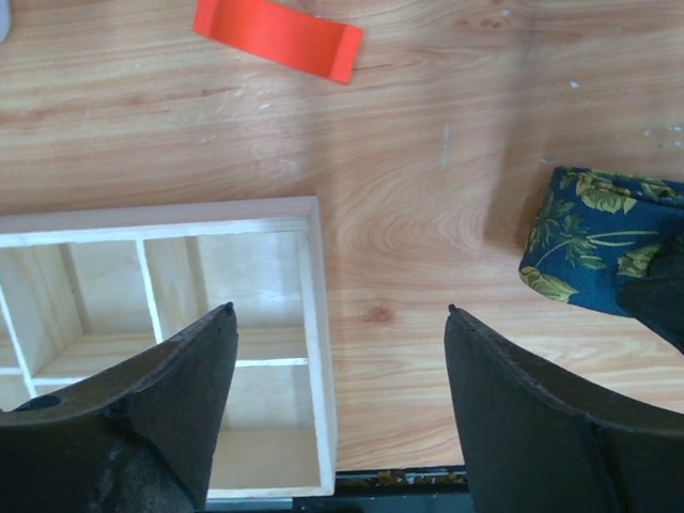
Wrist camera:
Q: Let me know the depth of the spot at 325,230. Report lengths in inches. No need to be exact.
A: Roughly 10 inches.
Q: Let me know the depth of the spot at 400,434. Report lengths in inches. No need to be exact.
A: Roughly 12 inches.
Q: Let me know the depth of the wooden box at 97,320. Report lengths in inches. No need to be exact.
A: Roughly 11 inches.
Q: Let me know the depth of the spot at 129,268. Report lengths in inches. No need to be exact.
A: Roughly 11 inches.
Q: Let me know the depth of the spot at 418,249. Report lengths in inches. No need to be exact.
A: Roughly 10 inches.
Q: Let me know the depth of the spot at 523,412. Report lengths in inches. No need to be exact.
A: Roughly 3 inches.
